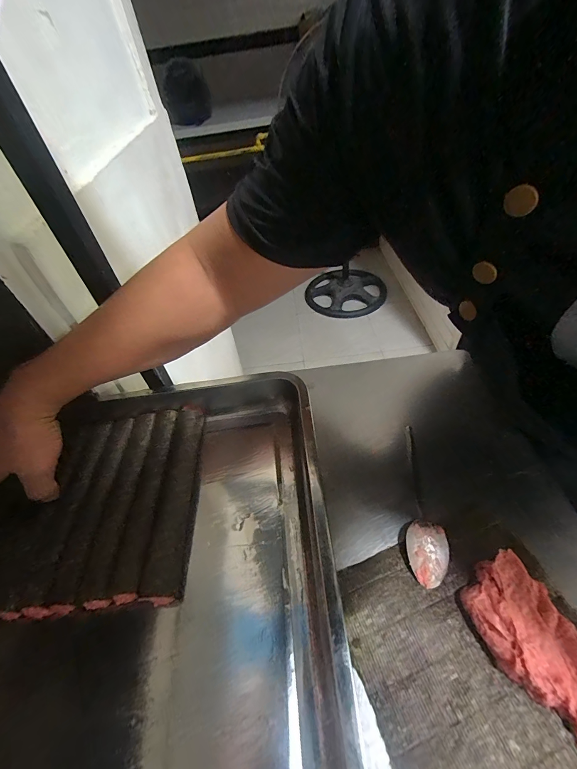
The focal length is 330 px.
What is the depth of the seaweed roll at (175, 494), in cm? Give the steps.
Endpoints: (198, 409), (159, 606)
Physical size ≈ 22.5 cm
Size in pixels = √((198 − 159)² + (606 − 409)²) = 201 px
Distance from the camera = focal length × physical size ÷ size in pixels = 330 × 22.5 ÷ 201 = 36.9 cm
